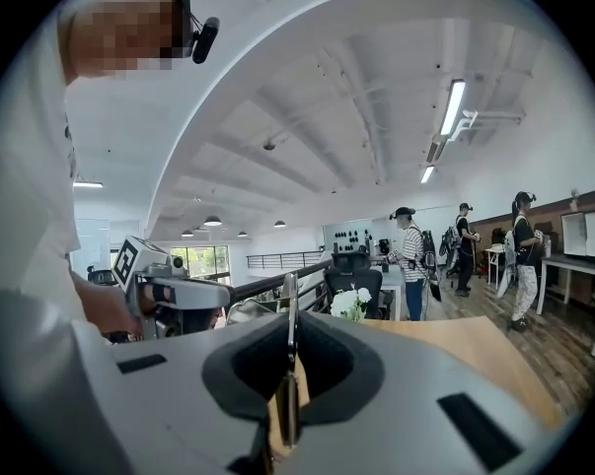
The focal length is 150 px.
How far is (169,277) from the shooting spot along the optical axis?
0.589 feet

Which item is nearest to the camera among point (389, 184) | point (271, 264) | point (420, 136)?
point (420, 136)

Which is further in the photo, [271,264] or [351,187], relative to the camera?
[271,264]

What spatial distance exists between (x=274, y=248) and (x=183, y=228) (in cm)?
420.1

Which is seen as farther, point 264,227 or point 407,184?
point 264,227

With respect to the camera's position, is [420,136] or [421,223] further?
[421,223]

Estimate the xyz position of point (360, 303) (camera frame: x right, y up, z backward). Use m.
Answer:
(0.251, -0.261, -0.536)

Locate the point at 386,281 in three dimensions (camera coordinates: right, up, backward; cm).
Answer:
(102.6, -50.5, -152.9)

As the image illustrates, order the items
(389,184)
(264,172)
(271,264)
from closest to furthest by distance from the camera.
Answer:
1. (264,172)
2. (389,184)
3. (271,264)

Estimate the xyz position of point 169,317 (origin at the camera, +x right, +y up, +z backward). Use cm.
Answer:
(-18.8, -11.7, -16.0)

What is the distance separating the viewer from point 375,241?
19.162 feet

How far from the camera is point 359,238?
19.573ft

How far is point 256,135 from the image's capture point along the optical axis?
2.765m

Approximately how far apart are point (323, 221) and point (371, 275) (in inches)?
206.38

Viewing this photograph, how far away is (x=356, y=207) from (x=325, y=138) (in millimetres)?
3367

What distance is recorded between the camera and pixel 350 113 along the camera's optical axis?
2.240 m

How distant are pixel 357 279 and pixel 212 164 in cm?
422.7

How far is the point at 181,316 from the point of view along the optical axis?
168mm

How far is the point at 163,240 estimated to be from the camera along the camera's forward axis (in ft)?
15.764

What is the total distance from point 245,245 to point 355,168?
5.974 meters

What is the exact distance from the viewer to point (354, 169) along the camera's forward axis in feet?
14.545

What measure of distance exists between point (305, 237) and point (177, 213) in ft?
17.866

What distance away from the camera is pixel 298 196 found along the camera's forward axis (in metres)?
6.385
